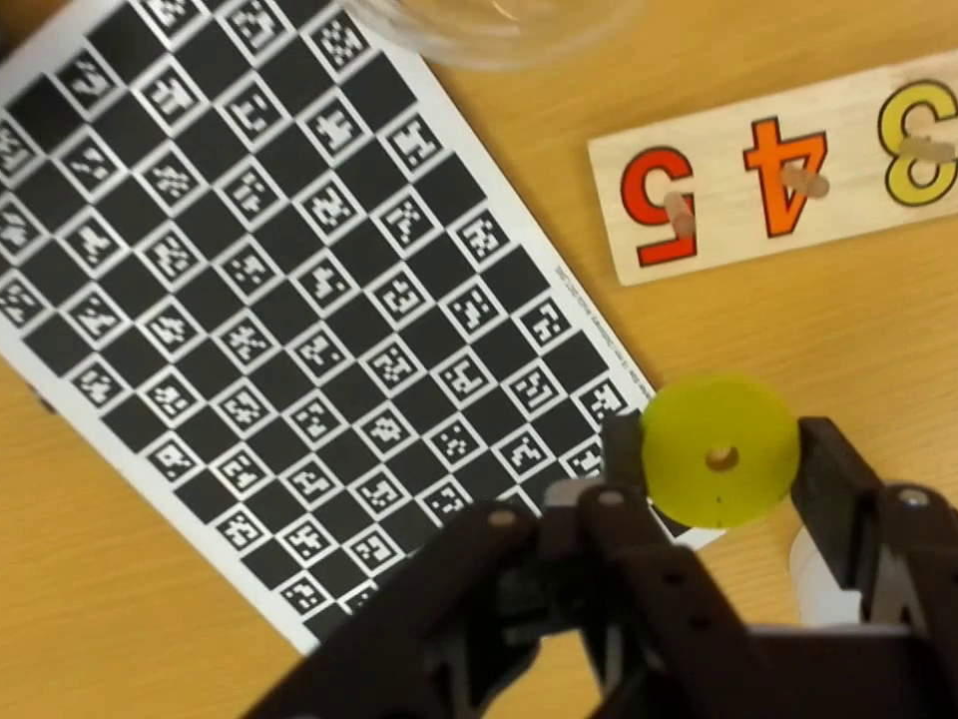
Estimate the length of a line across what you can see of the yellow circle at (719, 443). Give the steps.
Real size ≈ 3.3 cm
Endpoints: (718, 375), (722, 527)
Size in pixels = √((722 - 718)² + (527 - 375)²) = 152 px
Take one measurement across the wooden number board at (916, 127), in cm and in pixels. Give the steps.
Real size ≈ 5.3 cm
Endpoints: (902, 65), (937, 216)
Size in pixels = √((937 - 902)² + (216 - 65)²) = 155 px
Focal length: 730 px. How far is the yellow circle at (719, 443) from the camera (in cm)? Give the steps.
Distance = focal length × real size / size in pixels = 730 × 3.3 / 152 = 15.8 cm
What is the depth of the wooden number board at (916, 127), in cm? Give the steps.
Distance = focal length × real size / size in pixels = 730 × 5.3 / 155 = 25.0 cm
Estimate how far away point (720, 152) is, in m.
0.255
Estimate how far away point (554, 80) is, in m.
0.259
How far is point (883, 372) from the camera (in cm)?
29.5
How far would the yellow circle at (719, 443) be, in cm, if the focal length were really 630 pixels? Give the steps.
Distance = focal length × real size / size in pixels = 630 × 3.3 / 152 = 13.7 cm
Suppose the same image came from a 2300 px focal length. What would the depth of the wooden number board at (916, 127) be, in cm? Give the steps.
Distance = focal length × real size / size in pixels = 2300 × 5.3 / 155 = 78.6 cm
